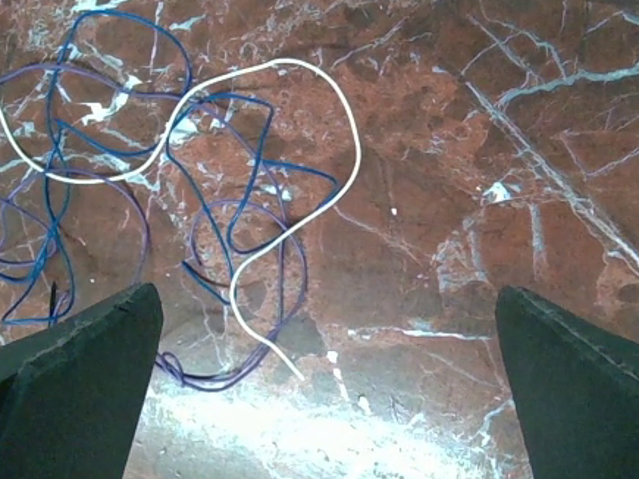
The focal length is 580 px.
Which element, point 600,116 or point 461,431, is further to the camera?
point 461,431

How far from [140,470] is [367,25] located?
280 millimetres

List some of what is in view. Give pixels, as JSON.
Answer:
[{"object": "wires", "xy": [141, 169]}]

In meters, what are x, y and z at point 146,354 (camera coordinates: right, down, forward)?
(-0.043, 0.029, 0.145)

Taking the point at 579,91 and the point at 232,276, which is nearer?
the point at 579,91

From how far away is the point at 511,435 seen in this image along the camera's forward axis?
28.7 cm

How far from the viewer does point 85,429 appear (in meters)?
0.112

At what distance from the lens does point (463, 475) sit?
29.5cm

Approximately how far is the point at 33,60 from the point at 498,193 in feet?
0.884

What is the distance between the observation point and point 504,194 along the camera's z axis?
10.90 inches

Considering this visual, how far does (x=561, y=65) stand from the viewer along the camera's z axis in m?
0.265

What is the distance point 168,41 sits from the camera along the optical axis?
30.9 centimetres

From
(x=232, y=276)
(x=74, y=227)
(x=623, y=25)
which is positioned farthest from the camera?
(x=74, y=227)

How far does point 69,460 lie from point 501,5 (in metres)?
0.258

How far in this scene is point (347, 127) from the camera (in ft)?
0.956

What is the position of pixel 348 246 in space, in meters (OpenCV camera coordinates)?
(0.015, 0.003, 0.298)

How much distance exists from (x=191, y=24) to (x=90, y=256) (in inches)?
5.62

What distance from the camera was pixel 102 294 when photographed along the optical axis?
0.335 metres
